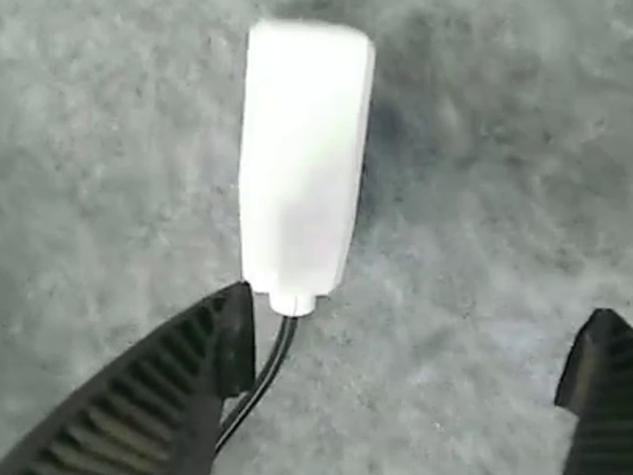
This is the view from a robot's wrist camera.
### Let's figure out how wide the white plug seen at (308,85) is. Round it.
The white plug seen at (308,85) is approximately 2cm in width.

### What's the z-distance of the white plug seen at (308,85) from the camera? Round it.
The range from the camera to the white plug seen at (308,85) is 12cm.

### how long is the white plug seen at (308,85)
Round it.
In real life, the white plug seen at (308,85) is about 6cm long.

